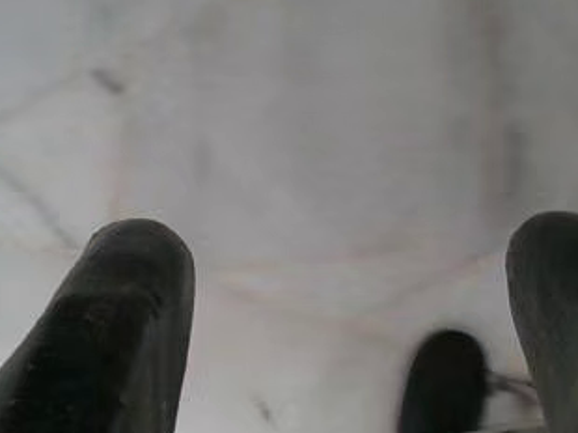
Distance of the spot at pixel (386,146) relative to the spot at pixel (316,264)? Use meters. I'd say 0.122 m.
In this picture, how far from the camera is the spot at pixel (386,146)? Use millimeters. Close to 679 mm.
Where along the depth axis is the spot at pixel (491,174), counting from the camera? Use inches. About 26.6 in from the camera.
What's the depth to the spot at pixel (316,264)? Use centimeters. Close to 67.3 cm.
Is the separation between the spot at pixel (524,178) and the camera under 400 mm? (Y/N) N
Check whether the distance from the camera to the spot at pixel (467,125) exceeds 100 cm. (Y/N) N
